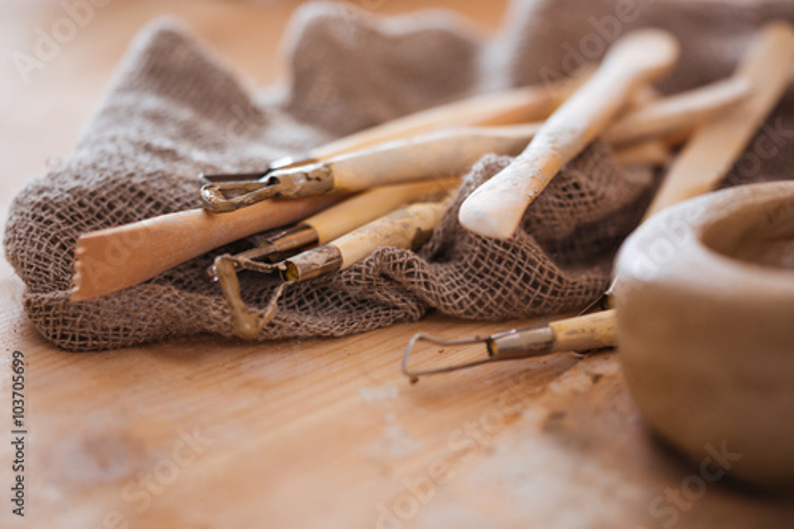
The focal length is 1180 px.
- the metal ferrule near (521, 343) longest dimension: 1.8cm.
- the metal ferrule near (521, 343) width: 0.7cm.
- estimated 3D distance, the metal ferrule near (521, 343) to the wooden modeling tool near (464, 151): 9.2cm.
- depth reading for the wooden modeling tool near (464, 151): 39.2cm.
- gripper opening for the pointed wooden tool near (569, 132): 1.5cm.
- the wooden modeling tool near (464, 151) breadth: 1.4cm.
